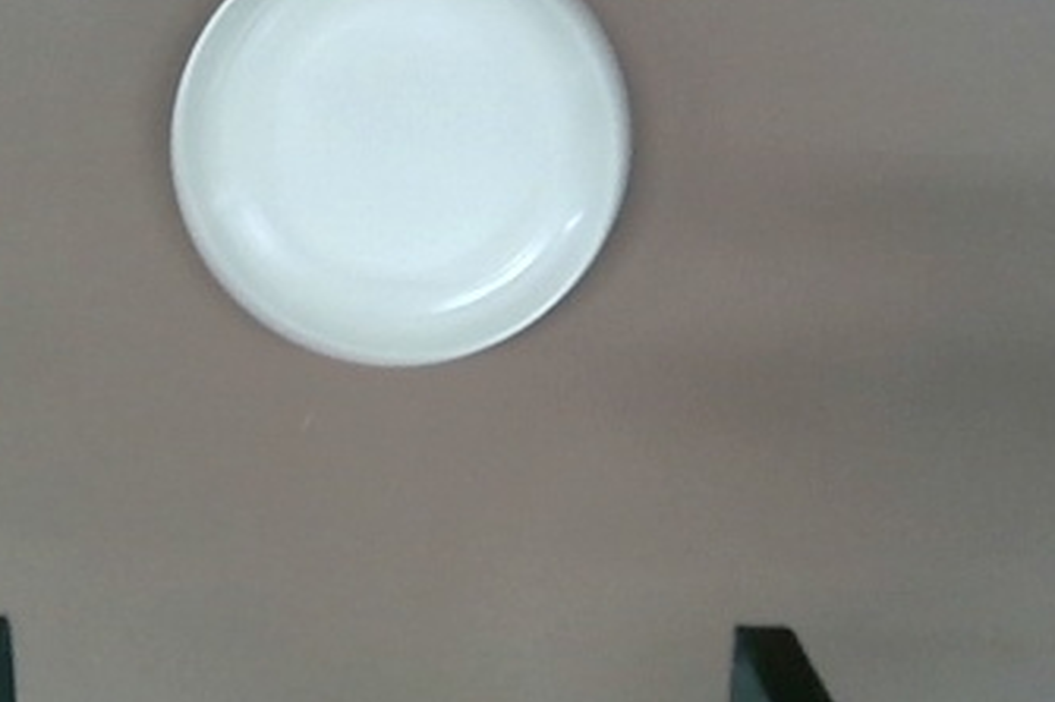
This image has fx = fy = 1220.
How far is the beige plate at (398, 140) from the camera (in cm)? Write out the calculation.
Physical size ≈ 20.4 cm
Opposite edges: (171, 141), (631, 141)
Size in pixels = 631 - 171 = 460 px
Distance = focal length · physical size / size in pixels = 1220 · 20.4 / 460 = 54.1 cm
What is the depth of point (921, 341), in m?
0.58
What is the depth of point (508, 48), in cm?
54.3
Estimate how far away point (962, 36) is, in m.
0.55
